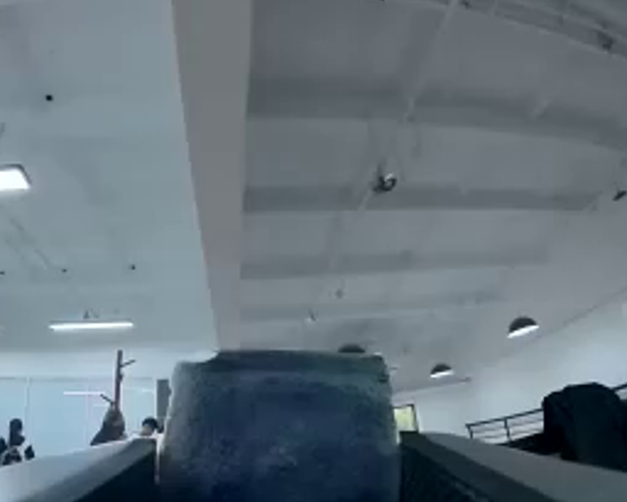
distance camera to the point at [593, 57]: 115.3 inches
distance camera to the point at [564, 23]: 96.5 inches
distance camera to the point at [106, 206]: 154.9 inches
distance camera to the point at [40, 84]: 96.3 inches
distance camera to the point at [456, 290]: 289.0 inches
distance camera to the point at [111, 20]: 86.1 inches
